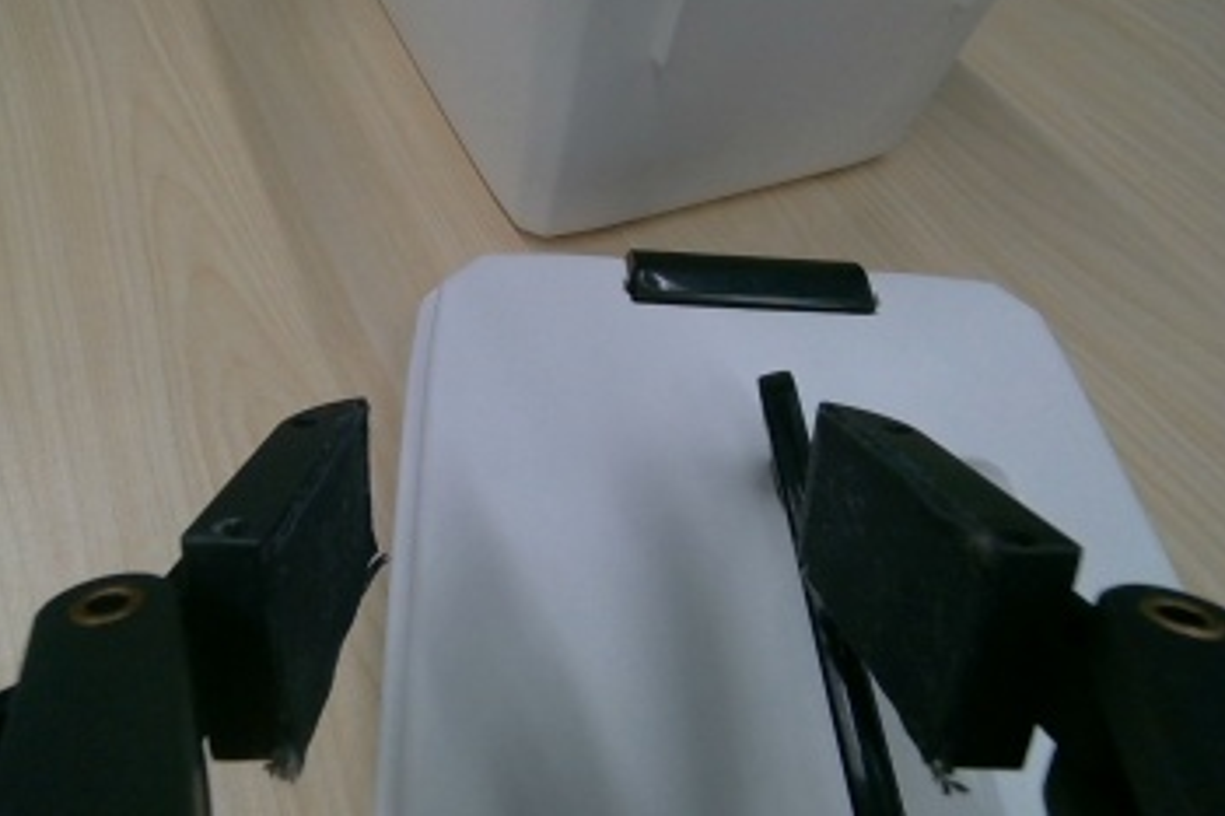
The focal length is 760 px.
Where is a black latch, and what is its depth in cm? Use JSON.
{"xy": [747, 281], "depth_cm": 20.3}
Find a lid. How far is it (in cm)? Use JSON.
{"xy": [596, 502], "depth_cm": 17.0}
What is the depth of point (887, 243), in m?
0.267
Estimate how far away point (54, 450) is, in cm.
19.5
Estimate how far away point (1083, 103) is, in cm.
32.6
